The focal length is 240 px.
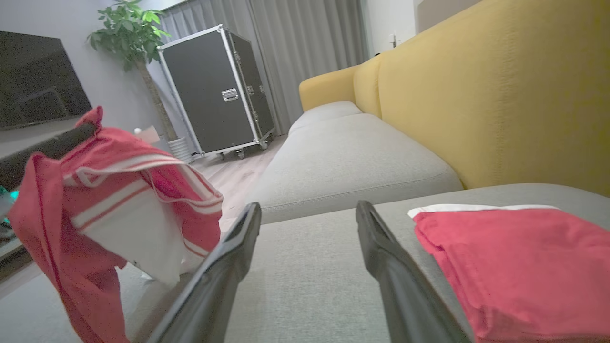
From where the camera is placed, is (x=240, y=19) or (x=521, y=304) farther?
(x=240, y=19)

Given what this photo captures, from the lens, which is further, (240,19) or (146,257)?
(240,19)

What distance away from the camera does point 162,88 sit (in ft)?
10.714

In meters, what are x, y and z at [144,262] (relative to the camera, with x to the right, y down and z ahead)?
(-0.159, 0.071, 0.230)

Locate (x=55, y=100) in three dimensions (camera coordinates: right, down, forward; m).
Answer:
(-2.147, -0.779, 1.921)

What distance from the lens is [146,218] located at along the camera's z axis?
0.232 metres

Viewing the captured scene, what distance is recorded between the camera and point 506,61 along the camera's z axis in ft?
1.321

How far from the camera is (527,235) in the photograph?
0.204 metres

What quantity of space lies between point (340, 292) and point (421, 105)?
0.720 metres

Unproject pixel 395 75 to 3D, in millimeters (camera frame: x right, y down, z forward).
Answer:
(391, -499, 1016)

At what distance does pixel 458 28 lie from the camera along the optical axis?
0.515 meters

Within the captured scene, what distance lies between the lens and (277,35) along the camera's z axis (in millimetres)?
3106

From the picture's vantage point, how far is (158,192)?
0.243 metres

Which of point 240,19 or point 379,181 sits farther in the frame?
point 240,19

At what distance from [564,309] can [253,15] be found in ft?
12.583

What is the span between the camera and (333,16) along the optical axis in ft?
9.770

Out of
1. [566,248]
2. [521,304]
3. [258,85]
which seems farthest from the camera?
[258,85]

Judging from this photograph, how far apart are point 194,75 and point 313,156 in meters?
2.222

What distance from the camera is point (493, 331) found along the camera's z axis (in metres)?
0.158

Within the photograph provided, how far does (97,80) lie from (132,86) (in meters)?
0.456

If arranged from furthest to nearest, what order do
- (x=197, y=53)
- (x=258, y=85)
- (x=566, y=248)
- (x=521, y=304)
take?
(x=258, y=85) → (x=197, y=53) → (x=566, y=248) → (x=521, y=304)

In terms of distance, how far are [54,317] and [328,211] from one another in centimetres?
49.1

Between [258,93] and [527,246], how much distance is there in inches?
122.09
